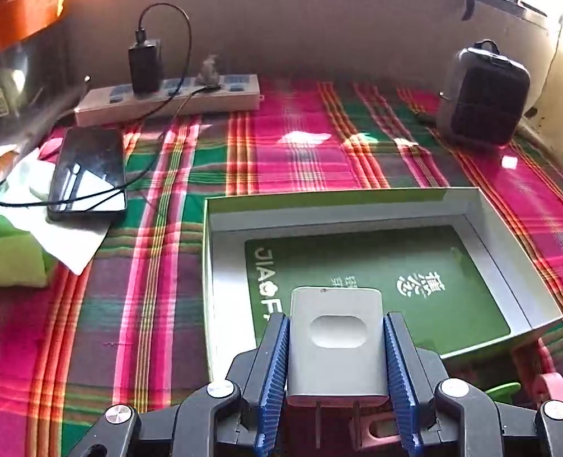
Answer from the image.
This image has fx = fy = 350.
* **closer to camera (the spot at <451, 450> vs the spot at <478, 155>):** The spot at <451, 450>
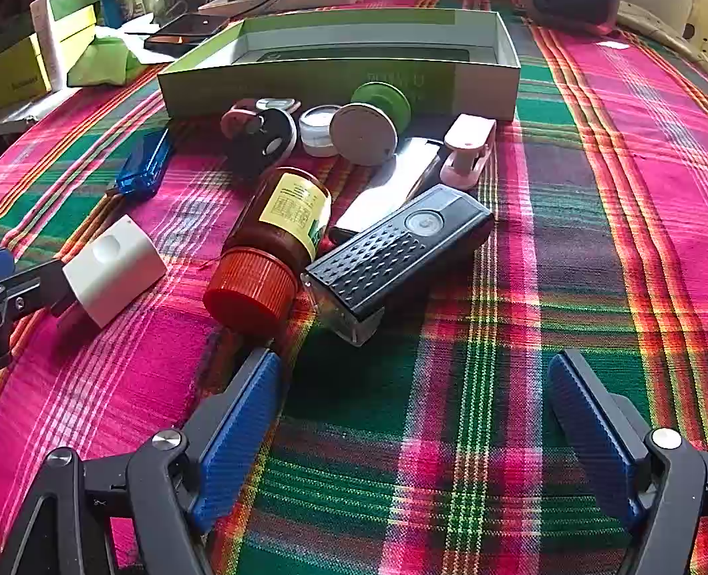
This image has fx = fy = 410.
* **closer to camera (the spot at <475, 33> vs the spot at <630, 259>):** The spot at <630, 259>
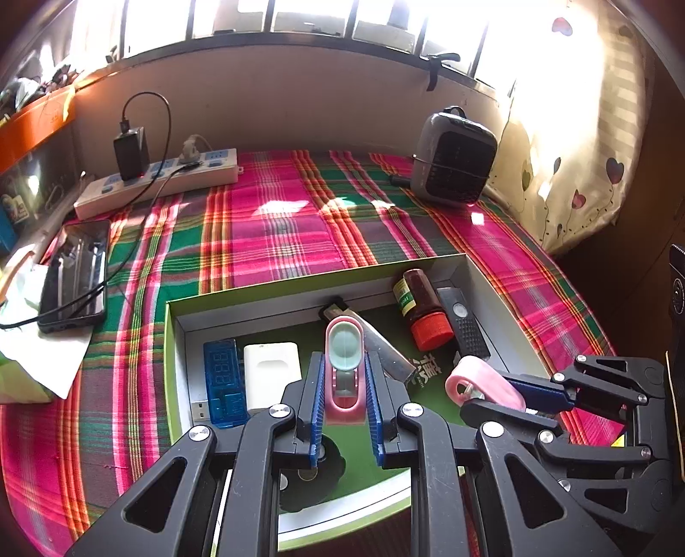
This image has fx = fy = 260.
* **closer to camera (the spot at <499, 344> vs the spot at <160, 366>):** The spot at <160, 366>
